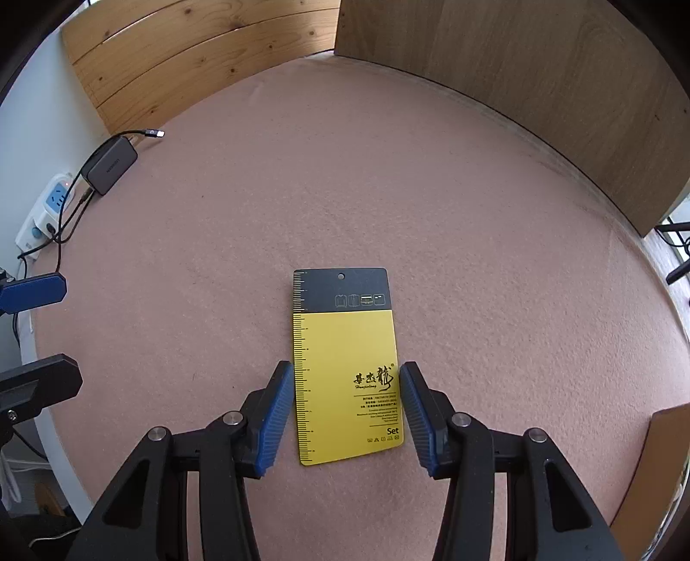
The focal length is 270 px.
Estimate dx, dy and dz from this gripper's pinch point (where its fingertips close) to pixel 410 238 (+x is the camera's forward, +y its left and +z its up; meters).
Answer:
(0.016, -0.036, 0.071)

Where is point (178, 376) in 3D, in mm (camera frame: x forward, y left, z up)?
(117, 89, -41)

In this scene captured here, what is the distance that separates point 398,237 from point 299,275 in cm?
6.0

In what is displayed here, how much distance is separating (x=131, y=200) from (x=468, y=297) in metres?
0.28

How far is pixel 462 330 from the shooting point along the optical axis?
12.6 cm

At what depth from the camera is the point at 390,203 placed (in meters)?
0.16

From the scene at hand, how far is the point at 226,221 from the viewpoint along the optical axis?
152 millimetres

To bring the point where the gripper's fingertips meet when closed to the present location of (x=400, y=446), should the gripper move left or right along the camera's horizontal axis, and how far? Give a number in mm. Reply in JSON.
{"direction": "right", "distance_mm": 23}

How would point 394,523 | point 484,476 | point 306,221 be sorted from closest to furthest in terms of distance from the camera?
point 484,476
point 394,523
point 306,221

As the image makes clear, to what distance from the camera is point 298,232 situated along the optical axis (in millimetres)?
148

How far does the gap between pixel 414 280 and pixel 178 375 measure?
13.6cm

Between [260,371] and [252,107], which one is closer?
[260,371]

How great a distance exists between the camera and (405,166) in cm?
17.0

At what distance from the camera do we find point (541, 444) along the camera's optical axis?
55mm

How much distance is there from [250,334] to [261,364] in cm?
1.7

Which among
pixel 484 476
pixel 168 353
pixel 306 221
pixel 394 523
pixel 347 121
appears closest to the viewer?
pixel 484 476

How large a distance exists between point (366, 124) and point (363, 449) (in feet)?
0.76

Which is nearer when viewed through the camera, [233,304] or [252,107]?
[233,304]

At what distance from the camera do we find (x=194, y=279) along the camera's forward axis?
0.14 meters

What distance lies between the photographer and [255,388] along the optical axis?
0.12 meters

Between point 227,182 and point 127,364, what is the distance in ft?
0.46

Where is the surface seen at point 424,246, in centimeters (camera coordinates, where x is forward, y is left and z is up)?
(14.4, -4.4, 3.0)

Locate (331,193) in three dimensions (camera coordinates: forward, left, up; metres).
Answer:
(0.159, 0.009, 0.067)

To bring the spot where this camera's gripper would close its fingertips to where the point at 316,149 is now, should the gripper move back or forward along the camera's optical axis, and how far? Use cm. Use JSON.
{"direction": "forward", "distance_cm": 4.8}

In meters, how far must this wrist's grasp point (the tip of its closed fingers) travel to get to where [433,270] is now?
0.07

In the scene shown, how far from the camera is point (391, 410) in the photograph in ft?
0.35

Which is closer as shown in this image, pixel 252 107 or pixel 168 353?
pixel 168 353
